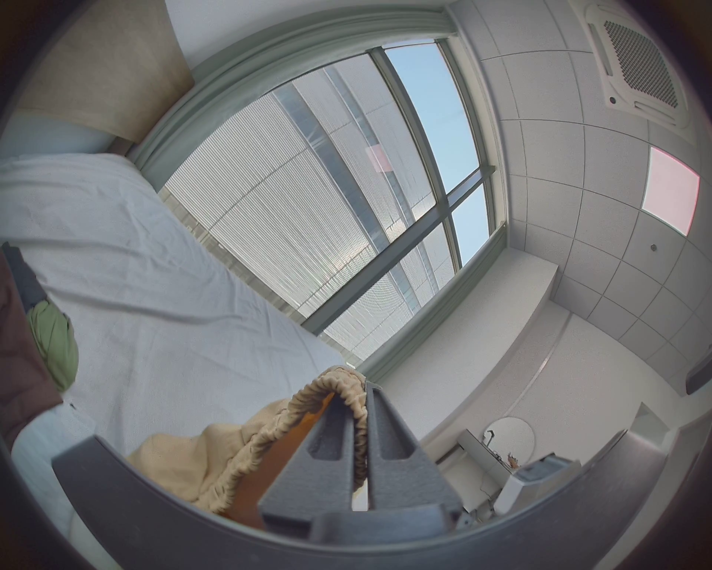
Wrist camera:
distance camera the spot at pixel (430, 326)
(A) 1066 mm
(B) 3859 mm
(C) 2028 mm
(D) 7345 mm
C
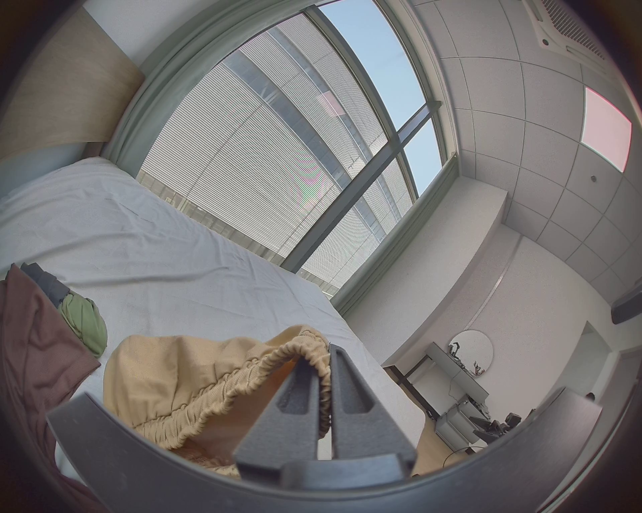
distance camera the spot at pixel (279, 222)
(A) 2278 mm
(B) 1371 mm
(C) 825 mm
B
